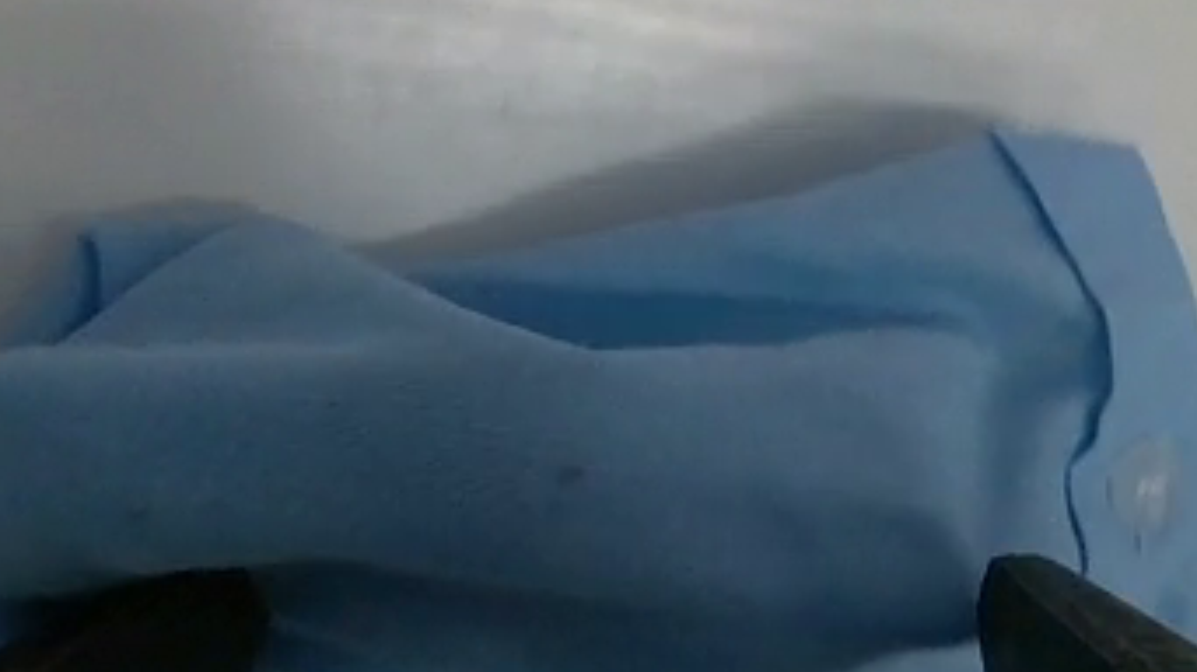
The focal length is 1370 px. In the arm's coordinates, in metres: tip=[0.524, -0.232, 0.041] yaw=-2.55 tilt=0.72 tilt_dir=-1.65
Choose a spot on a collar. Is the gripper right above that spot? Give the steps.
Collar: pixel (586, 428)
Where the gripper would land: (594, 564)
Offset right in the image ≈ -0.006 m
Offset up in the image ≈ 0.021 m
Image right, in the arm's axes = (cos(yaw), sin(yaw)) = (cos(-2.55), sin(-2.55)) = (-0.830, -0.558)
Image up, in the arm's axes = (-sin(yaw), cos(yaw)) = (0.558, -0.830)
Move = offset right × image right + offset up × image up = -0.006 × (-0.830, -0.558) + 0.021 × (0.558, -0.830) = (0.017, -0.014) m
Target = tip + move = (0.524, -0.232) + (0.017, -0.014) = (0.541, -0.246) m
Distance to move = √(0.017² + (-0.014)²) = 0.022 m
Lined up (within 0.02 m)? 0.022 ≥ 0.02, so no
